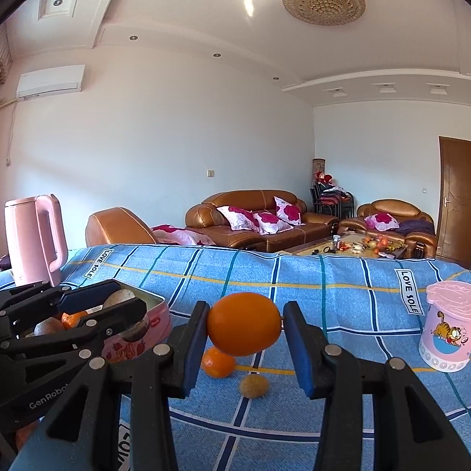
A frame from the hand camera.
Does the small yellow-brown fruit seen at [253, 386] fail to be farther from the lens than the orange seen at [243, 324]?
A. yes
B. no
B. no
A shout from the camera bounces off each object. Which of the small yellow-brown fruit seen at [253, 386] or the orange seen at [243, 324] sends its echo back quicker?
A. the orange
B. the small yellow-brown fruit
A. the orange
